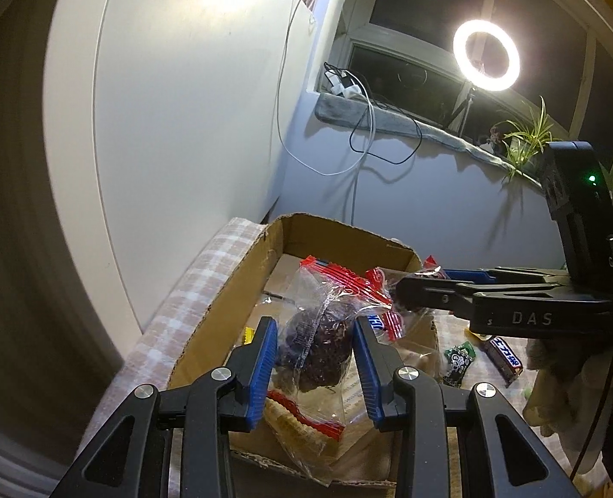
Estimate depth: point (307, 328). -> about 11.0 cm
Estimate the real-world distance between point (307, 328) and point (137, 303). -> about 18.2 cm
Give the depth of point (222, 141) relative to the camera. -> about 29.7 cm
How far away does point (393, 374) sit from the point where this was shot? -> about 7.3 cm
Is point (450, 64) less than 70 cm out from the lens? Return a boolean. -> false
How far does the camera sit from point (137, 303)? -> about 20.2 cm
